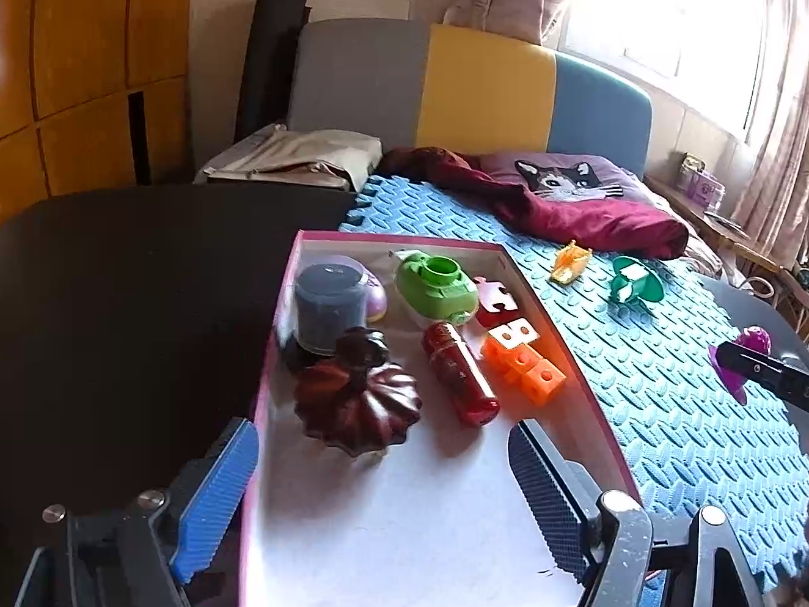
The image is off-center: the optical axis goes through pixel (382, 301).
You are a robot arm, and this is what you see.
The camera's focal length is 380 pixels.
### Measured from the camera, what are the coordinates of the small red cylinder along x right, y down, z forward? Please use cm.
4.2, 2.4, 22.2

